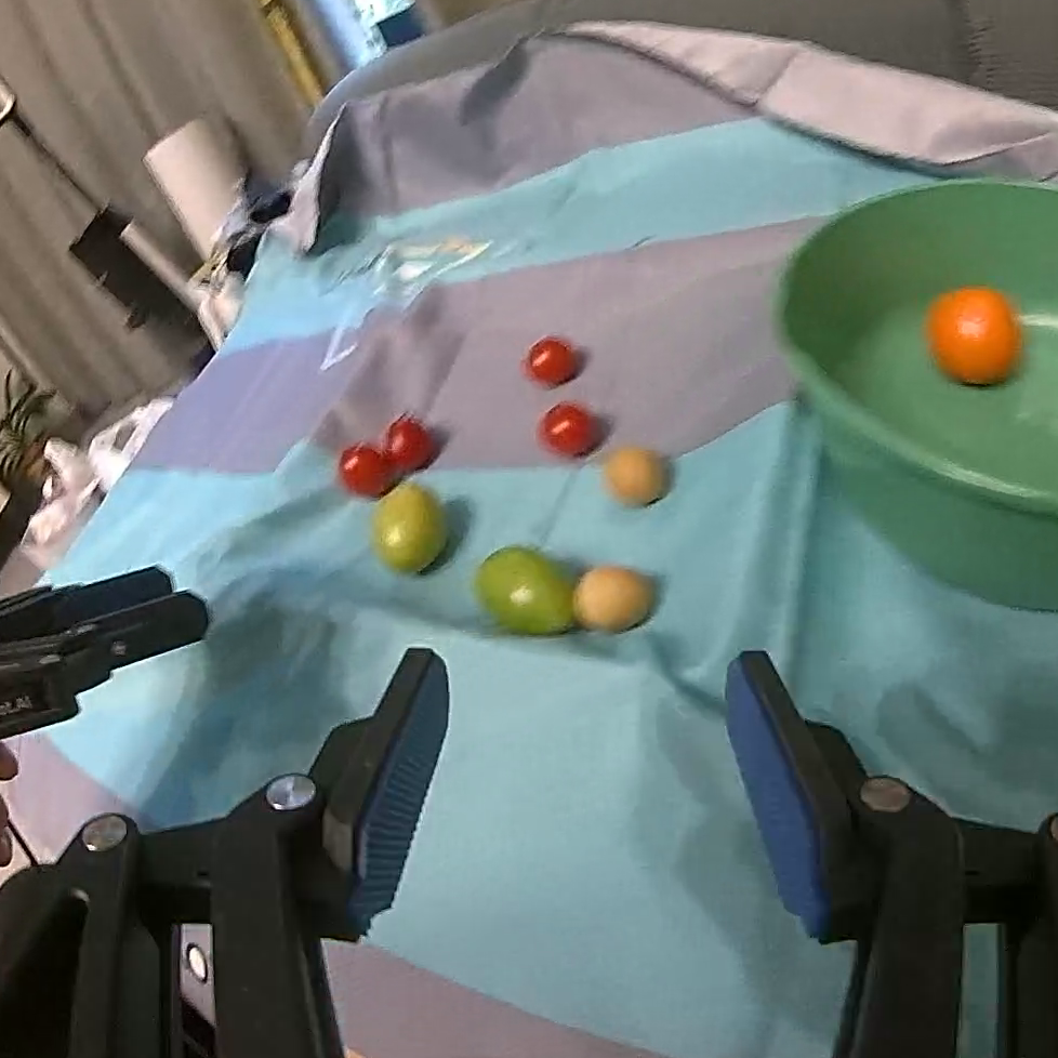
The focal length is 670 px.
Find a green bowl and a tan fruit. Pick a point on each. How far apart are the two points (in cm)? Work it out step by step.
Green bowl: at (901, 484), depth ≈ 17.5 cm
Tan fruit: at (611, 598), depth ≈ 23.7 cm
Difference in the image plane ≈ 9.0 cm
Depth difference = 23.7 − 17.5 = 6.2 cm
Total distance = √(difference in the image plane² + depth difference²) = √(9.0² + 6.2²) = 10.9 cm
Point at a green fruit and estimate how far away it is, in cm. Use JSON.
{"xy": [524, 592], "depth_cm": 24.6}
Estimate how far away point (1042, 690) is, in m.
0.170
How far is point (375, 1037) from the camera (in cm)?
15.7
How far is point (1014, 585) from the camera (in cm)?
17.7
